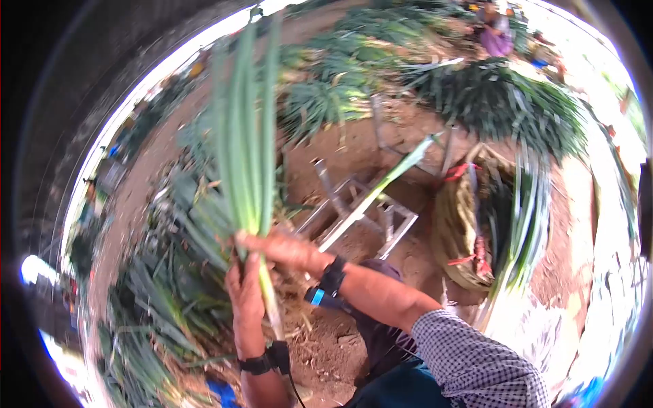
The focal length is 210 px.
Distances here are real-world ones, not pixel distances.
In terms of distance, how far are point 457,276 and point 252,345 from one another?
0.777 metres

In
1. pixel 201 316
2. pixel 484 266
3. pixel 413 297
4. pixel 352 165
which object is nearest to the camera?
pixel 413 297

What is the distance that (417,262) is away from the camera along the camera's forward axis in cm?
87.4

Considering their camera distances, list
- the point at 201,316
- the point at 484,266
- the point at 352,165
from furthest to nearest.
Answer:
the point at 352,165, the point at 201,316, the point at 484,266

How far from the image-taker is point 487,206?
0.678 meters

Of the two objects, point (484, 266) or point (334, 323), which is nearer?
point (484, 266)

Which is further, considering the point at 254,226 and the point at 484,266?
the point at 484,266

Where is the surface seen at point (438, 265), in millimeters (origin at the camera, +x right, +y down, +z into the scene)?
(443, 239, 812)

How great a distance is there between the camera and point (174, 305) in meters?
0.674

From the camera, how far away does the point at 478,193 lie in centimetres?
70.6

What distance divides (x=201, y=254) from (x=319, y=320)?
636 millimetres

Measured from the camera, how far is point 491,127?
0.989m

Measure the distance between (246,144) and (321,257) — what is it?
0.765 feet

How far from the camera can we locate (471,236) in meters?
0.661

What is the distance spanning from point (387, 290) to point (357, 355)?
0.610 meters

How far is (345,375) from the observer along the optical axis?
68.1cm

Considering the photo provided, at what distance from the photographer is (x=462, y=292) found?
0.747 meters

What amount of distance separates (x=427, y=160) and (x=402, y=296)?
3.014 ft

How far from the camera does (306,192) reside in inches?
46.09

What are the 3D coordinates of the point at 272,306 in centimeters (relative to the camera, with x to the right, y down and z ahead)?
(-12.7, 19.1, 37.1)

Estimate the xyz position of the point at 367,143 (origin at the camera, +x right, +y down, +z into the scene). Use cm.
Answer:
(18.3, -39.0, 116.7)

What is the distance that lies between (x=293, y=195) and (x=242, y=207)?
0.857 m

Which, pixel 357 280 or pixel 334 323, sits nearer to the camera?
pixel 357 280
